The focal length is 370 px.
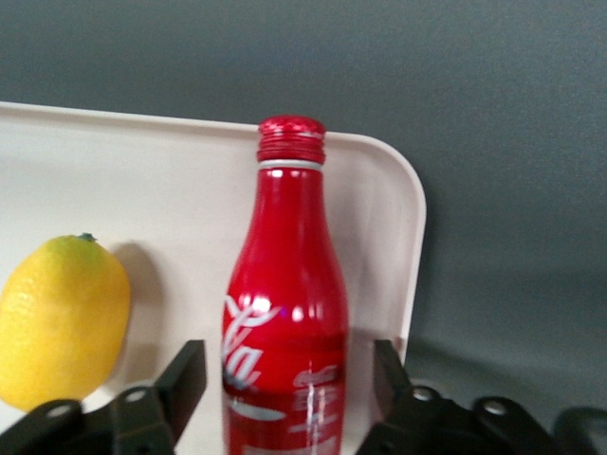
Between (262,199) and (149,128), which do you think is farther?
(149,128)

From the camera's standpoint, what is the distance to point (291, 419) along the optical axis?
0.425 ft

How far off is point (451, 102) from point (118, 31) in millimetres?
195

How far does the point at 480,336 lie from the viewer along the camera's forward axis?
0.566 ft

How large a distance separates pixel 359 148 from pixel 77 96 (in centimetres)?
17.3

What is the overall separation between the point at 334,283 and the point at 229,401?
2.26 inches

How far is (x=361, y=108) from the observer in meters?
0.187

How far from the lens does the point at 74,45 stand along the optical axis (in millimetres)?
220

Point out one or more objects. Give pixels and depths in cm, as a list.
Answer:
- coke bottle (285, 314): 13.0 cm
- tray (398, 218): 18.0 cm
- lemon (62, 318): 14.0 cm

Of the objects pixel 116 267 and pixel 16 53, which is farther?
pixel 16 53

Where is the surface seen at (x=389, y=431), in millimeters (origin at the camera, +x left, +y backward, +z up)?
(-18, -78, -44)

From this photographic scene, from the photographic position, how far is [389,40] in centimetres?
18.6

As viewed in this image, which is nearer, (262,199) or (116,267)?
(262,199)

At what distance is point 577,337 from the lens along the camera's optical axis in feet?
0.542

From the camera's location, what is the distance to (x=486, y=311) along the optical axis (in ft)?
0.566

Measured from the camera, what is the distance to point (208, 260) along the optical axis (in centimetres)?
19.6

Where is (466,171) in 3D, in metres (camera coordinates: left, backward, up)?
(-0.077, -0.177, 0.028)

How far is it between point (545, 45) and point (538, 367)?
0.501 ft
